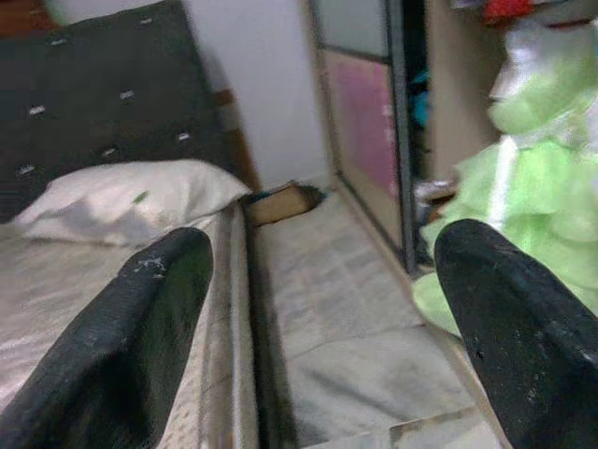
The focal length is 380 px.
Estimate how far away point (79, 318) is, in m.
0.063
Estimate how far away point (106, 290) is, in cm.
6.8
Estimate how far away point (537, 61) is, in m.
0.612
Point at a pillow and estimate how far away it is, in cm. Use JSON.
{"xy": [121, 201], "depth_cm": 94.3}
